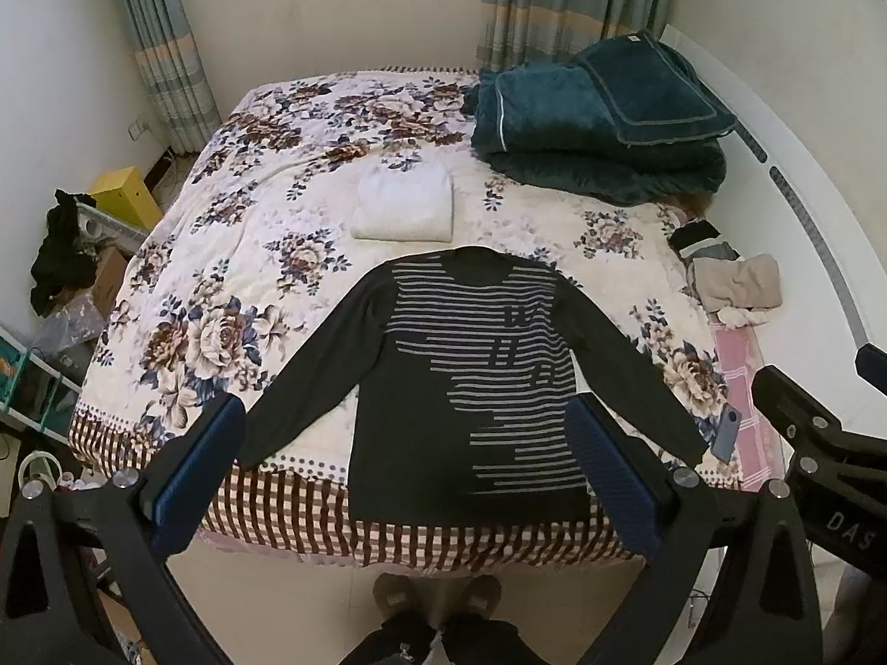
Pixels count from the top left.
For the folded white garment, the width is 25.3 cm.
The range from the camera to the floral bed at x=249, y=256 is 96.4 cm.
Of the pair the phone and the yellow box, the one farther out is the yellow box.
